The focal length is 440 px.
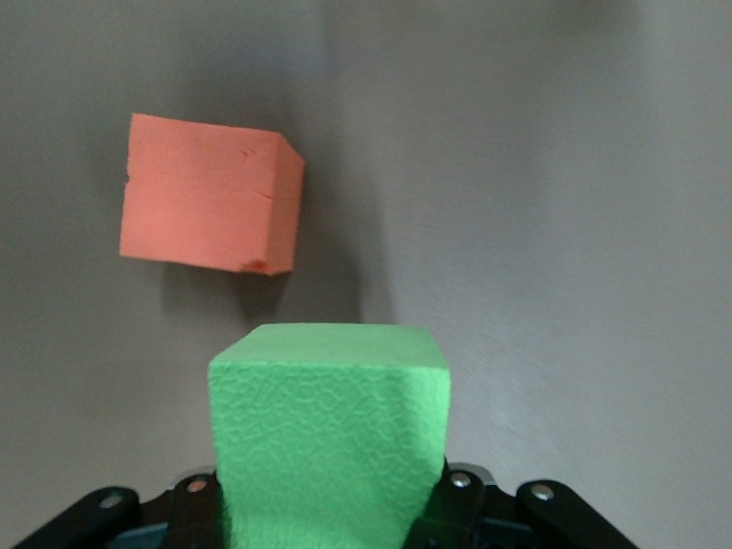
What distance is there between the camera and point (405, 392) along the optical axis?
0.11 metres

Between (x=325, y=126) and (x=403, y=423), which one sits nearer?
(x=403, y=423)

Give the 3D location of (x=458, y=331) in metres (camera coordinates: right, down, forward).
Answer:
(0.048, 0.029, 0.237)

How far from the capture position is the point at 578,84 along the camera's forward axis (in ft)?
0.75

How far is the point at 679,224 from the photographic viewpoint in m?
0.23

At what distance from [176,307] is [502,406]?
0.18 meters

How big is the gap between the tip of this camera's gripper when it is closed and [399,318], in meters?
0.09

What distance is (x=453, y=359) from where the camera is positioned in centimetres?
23.8

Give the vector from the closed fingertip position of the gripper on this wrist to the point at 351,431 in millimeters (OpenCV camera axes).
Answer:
(6, -20, -49)

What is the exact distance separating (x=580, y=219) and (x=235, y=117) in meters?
0.19

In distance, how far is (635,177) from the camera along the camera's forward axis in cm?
23.0

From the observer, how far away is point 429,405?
0.371 feet

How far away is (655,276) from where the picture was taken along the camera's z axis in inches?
9.18

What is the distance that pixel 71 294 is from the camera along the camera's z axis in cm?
24.0

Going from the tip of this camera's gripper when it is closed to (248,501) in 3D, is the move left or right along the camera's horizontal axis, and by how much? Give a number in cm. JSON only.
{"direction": "left", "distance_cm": 2.1}

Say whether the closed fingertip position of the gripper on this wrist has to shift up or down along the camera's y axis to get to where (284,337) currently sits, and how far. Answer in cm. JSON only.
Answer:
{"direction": "up", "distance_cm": 4.1}

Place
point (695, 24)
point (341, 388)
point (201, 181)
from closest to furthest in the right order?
point (341, 388), point (201, 181), point (695, 24)

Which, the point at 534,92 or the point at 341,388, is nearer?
the point at 341,388

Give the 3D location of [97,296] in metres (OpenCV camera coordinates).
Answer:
(-0.148, 0.011, 0.240)

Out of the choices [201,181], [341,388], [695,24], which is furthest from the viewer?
[695,24]

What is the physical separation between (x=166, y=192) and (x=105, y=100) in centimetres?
9.9

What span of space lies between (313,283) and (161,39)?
0.15 m

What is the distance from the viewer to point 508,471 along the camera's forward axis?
24.2cm

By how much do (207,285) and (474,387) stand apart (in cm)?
15.4

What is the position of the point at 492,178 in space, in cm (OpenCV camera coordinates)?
(6.5, -5.1, 23.1)

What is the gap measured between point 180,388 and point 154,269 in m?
0.07

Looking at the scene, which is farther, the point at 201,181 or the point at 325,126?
the point at 325,126
